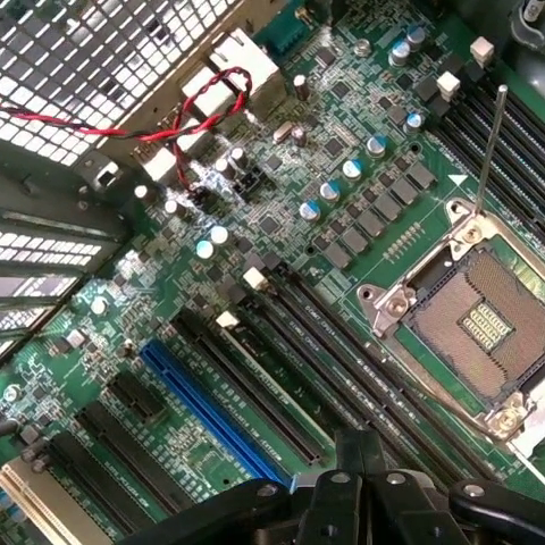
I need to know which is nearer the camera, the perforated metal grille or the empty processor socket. the perforated metal grille
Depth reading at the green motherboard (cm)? 20.5 centimetres
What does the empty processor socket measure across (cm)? 5.8 centimetres
